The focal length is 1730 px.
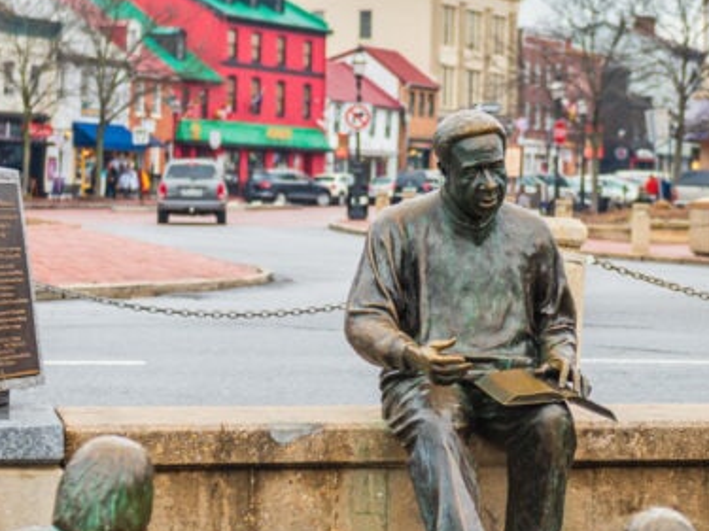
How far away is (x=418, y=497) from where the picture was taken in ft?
18.7

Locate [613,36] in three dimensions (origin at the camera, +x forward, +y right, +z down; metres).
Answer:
(64.82, 9.74, -8.60)

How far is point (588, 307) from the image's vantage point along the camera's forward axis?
2065cm

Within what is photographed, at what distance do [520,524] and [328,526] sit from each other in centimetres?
74

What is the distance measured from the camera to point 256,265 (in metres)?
28.1

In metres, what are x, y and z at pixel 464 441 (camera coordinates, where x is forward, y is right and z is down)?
(5.90, 0.38, 0.60)

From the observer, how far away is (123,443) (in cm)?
438

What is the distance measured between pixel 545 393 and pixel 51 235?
2582 centimetres

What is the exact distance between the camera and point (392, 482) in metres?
6.19

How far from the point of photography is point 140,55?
7022 centimetres

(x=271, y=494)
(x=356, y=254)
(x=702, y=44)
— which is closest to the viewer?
(x=271, y=494)

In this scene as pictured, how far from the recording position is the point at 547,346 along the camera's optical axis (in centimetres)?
606

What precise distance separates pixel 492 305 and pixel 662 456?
0.84 metres

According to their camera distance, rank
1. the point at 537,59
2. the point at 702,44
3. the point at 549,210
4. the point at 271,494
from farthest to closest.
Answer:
the point at 537,59 → the point at 702,44 → the point at 549,210 → the point at 271,494

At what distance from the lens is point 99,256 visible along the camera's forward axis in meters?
26.9

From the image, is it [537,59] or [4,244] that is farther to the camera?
[537,59]

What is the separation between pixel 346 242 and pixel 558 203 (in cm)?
1293

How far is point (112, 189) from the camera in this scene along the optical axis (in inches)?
2795

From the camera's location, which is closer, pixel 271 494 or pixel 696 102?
pixel 271 494

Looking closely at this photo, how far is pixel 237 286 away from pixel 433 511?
18323mm

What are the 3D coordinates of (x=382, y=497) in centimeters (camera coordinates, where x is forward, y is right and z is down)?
(619, 10, 84)

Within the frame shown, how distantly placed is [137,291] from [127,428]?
1594 centimetres

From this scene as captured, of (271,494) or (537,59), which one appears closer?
(271,494)
